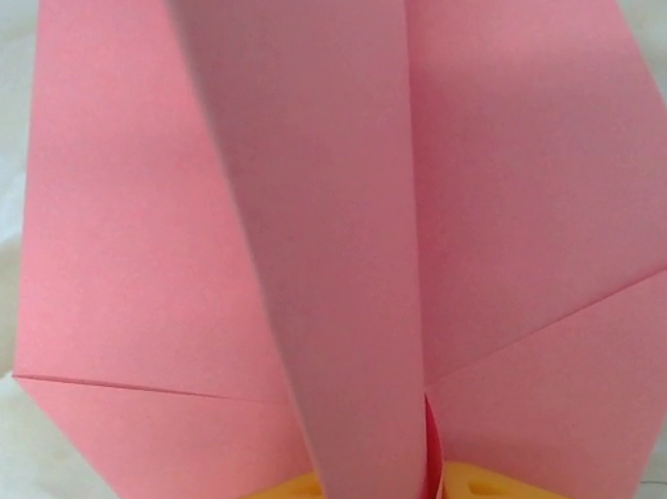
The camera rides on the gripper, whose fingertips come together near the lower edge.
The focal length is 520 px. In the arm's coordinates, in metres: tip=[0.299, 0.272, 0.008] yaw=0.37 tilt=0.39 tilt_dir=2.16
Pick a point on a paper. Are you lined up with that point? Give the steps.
Paper: pixel (240, 311)
Spot straight below the gripper: (400, 485)
Gap right in the picture: about -0.029 m
Gap up in the picture: about 0.031 m
Picture right, in the arm's axes = (cos(yaw), sin(yaw)) = (cos(0.37), sin(0.37)) = (0.932, 0.362)
Picture up, in the arm's axes = (-sin(yaw), cos(yaw)) = (-0.362, 0.932)
Move = gap right * picture right + gap up * picture up = -0.029 * (0.932, 0.362) + 0.031 * (-0.362, 0.932) = (-0.038, 0.018) m
Goal = tip + move = (0.299, 0.272) + (-0.038, 0.018) = (0.261, 0.290) m
Distance to move = sqrt((-0.038)^2 + 0.018^2) = 0.042 m
Lined up (within 0.02 m)? 0.042 >= 0.02, so no
